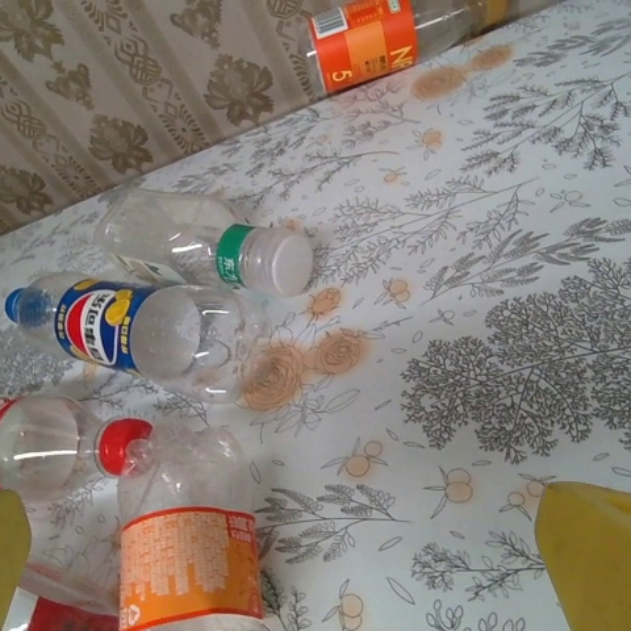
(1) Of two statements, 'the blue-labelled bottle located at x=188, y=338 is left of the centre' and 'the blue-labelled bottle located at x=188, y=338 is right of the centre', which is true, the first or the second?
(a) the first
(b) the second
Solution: (a) the first
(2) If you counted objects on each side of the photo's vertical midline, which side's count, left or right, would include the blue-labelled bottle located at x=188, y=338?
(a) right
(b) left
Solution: (b) left
